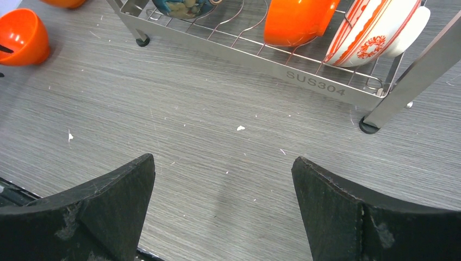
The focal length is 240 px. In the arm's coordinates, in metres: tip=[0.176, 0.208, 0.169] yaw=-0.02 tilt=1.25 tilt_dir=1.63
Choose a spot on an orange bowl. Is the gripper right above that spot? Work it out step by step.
Orange bowl: at (298, 19)
Spot straight below the gripper: (253, 192)
Offset right in the picture ≈ 0.066 m
Offset up in the picture ≈ 0.155 m
Picture right, in the arm's axes = (cos(yaw), sin(yaw)) = (cos(-0.02), sin(-0.02)) = (1.000, -0.020)
Picture up, in the arm's axes = (-sin(yaw), cos(yaw)) = (0.020, 1.000)
Move = offset right × picture right + offset up × picture up = 0.066 × (1.000, -0.020) + 0.155 × (0.020, 1.000) = (0.069, 0.154) m
New position = tip + move = (0.176, 0.208) + (0.069, 0.154) = (0.245, 0.362) m
Length of the move = √(0.069² + 0.154²) = 0.169 m
Lined up (within 0.02 m)? 0.169 ≥ 0.02, so no
